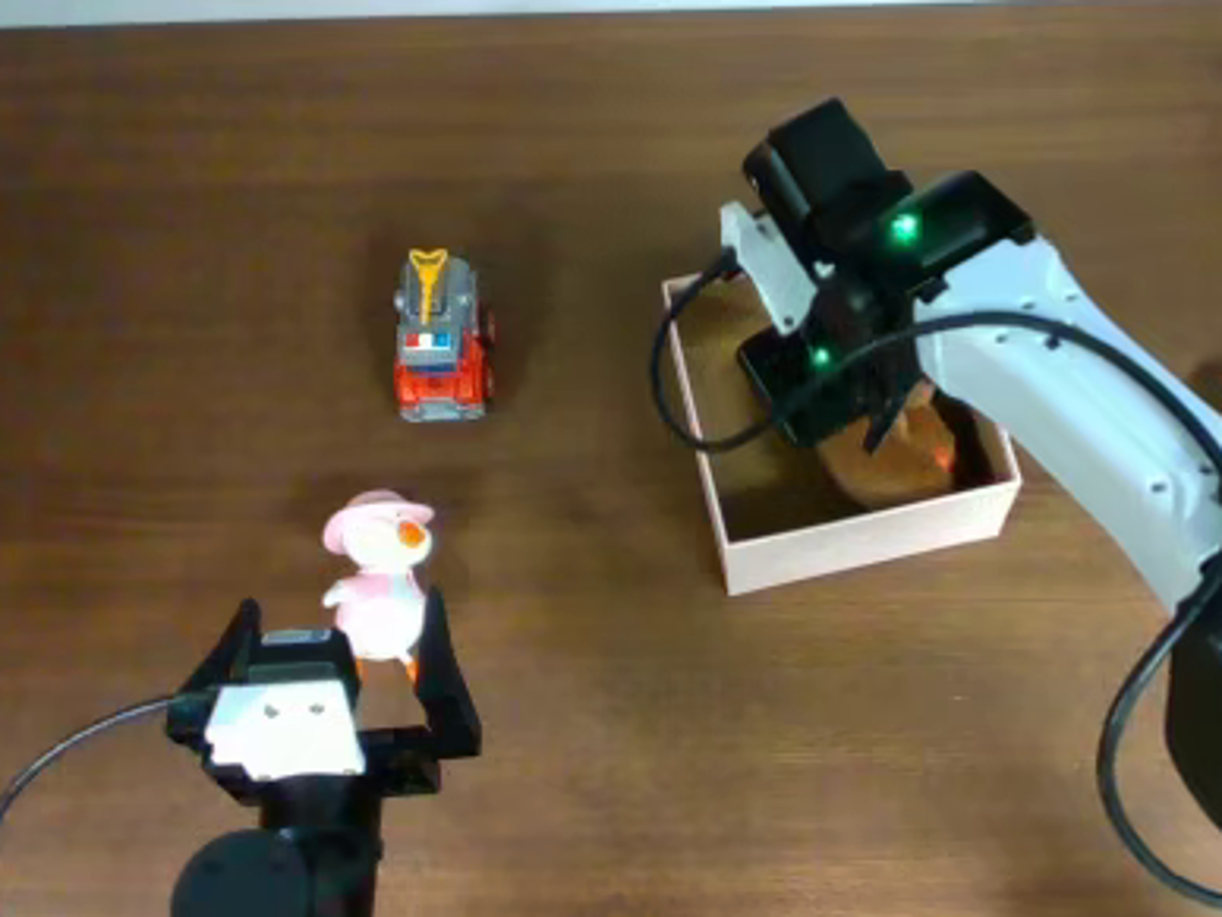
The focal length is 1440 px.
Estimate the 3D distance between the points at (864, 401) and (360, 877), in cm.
34.8
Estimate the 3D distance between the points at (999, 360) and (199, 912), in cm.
39.3
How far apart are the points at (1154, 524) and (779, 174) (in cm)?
27.7
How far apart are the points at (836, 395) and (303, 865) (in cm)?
34.7
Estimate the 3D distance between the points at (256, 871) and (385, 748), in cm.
10.5
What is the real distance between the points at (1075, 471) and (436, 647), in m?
0.346
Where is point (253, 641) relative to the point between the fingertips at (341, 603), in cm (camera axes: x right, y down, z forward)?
-4.6, 2.0, -0.3
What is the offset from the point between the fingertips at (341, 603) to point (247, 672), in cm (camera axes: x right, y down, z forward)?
-4.7, 3.5, -1.0
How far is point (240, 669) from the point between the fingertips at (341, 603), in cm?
6.1
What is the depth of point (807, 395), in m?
0.776
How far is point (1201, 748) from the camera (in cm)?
52.6
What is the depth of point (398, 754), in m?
0.696
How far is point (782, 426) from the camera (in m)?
0.770
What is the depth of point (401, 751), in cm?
69.3
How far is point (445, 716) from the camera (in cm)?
71.9
